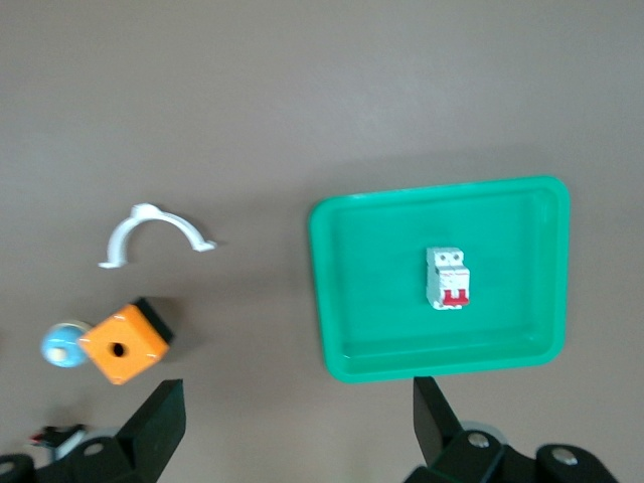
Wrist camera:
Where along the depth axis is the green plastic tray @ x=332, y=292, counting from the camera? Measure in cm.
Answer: ~53.3 cm
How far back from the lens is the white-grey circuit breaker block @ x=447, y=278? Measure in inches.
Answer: ~18.6 in
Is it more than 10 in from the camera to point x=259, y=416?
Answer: Yes
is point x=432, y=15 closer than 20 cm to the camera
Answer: No
